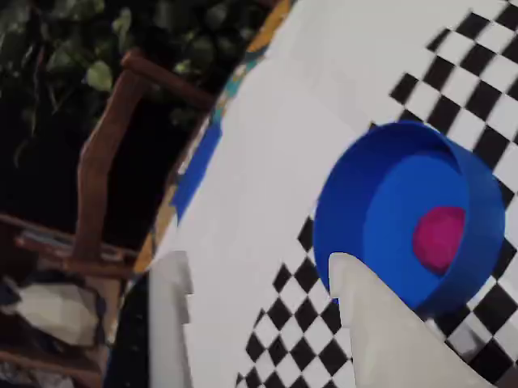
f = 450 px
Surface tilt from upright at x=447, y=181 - 88 deg
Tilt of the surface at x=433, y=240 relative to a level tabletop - 9 deg
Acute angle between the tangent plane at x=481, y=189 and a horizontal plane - 90 deg
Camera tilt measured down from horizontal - 32 deg
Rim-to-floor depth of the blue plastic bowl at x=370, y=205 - 3.9 cm
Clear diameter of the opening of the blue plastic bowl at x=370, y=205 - 9.8 cm
